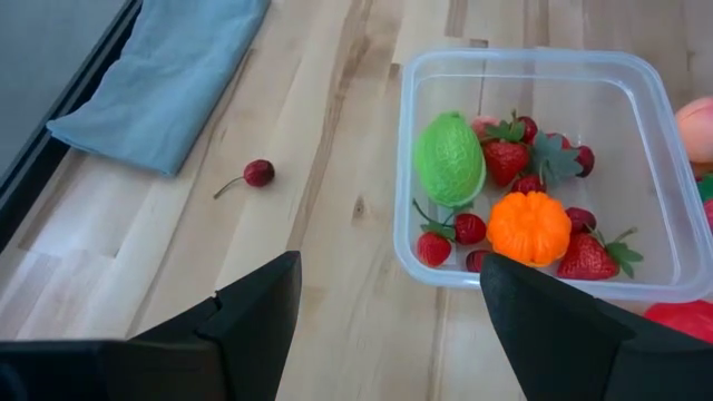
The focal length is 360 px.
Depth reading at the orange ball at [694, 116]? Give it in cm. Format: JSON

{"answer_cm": 26.2}

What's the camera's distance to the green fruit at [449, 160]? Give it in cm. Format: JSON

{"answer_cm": 24.3}

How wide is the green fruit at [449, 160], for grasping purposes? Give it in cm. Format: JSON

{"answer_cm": 4.6}

